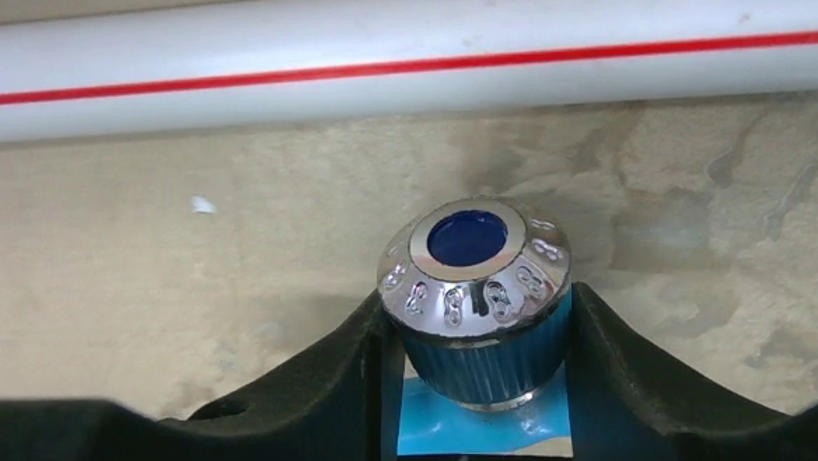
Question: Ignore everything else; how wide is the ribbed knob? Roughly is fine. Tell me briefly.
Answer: Somewhere near 0.03 m.

